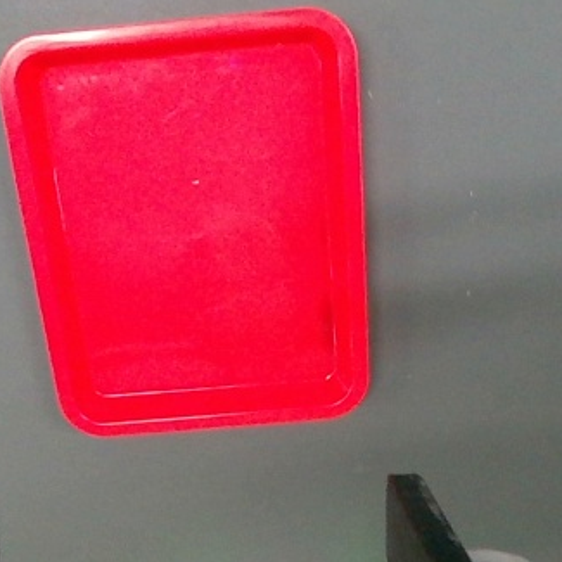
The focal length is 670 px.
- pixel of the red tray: [185, 218]
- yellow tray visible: False.
